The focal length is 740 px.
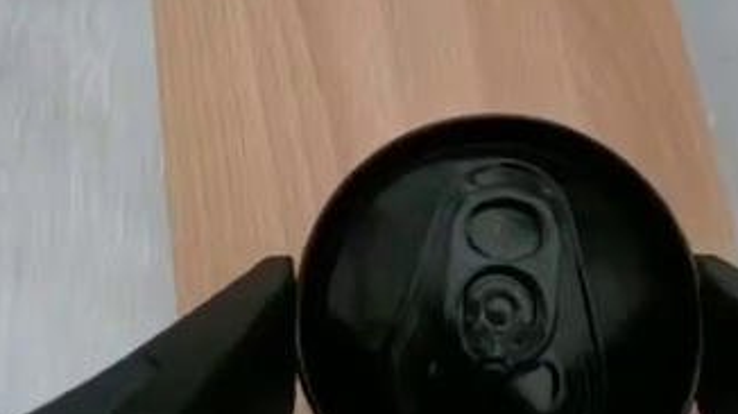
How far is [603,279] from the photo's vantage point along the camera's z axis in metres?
0.100

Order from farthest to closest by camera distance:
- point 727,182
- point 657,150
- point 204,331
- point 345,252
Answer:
point 727,182, point 657,150, point 345,252, point 204,331

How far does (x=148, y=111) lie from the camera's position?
0.318 m

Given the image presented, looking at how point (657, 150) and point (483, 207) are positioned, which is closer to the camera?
point (483, 207)

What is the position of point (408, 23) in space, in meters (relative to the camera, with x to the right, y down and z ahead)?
(0.015, -0.069, 0.272)

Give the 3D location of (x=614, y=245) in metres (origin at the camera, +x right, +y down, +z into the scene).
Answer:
(0.034, 0.005, 0.100)

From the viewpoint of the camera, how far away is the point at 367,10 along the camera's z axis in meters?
0.274

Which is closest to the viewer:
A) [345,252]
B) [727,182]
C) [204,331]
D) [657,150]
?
[204,331]

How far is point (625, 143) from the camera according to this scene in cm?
25.9

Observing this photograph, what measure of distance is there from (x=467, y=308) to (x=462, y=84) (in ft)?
0.587

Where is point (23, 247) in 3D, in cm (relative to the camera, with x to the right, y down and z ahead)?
(-13.9, 1.6, 30.9)

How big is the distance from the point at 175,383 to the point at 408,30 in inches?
8.66

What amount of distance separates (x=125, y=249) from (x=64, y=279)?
2.6 centimetres

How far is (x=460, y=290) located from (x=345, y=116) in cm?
17.4

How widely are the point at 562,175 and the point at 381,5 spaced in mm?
187

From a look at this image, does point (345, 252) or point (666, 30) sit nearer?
point (345, 252)

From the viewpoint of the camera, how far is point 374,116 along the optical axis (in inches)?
10.47

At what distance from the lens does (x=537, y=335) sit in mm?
98

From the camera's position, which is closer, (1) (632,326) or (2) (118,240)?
(1) (632,326)

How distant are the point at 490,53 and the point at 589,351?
188 mm

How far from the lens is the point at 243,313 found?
88 mm

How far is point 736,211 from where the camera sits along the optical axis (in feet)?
0.968

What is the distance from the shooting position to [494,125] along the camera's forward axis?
4.07 inches
